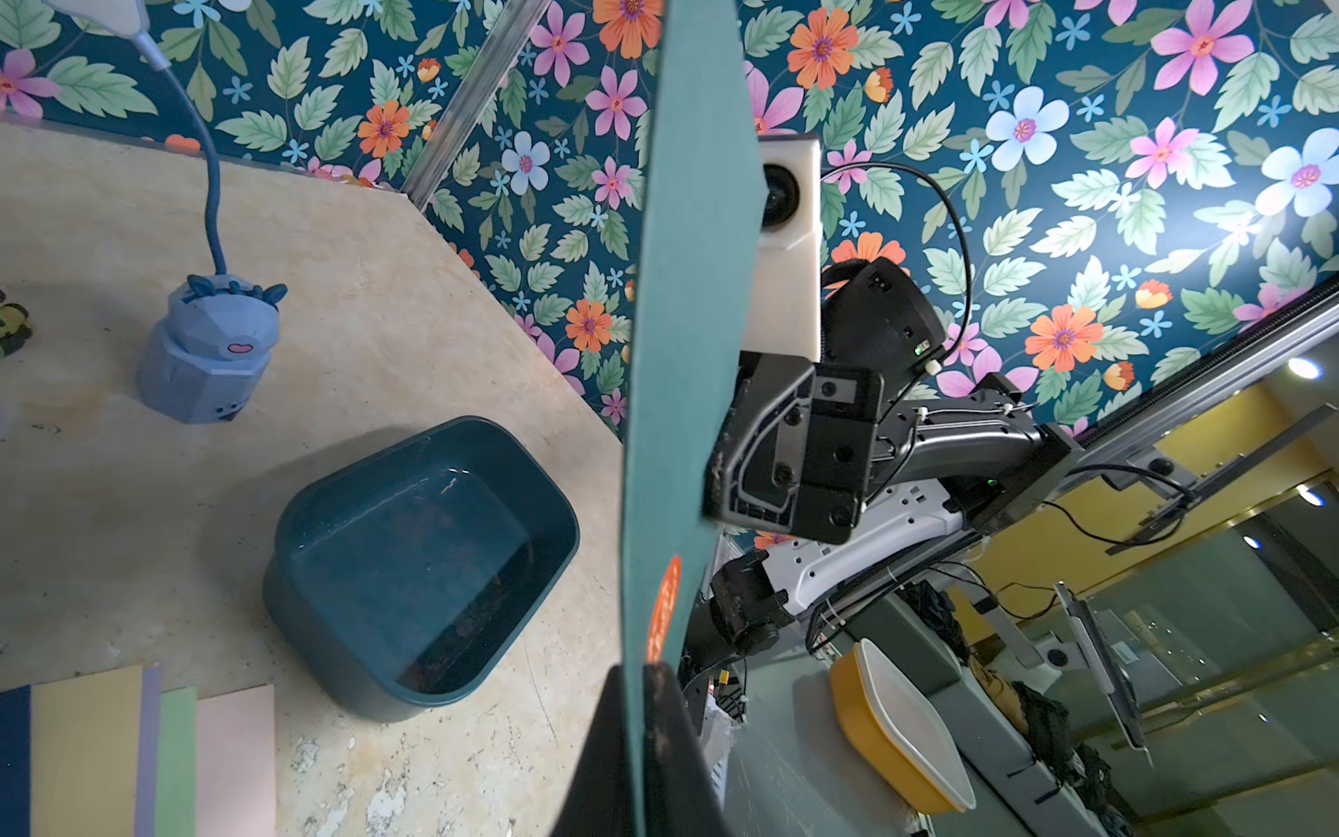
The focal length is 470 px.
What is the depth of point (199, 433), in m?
0.340
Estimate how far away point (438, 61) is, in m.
0.691
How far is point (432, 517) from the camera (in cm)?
43.9
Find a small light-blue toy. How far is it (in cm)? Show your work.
Location: (216, 335)
Edge pixels: (178, 419), (239, 280)
Size in pixels = √((239 − 178)² + (419 − 280)²) = 152 px
Real size ≈ 10.3 cm
Distance = focal length × real size ÷ size in pixels = 470 × 10.3 ÷ 152 = 31.8 cm
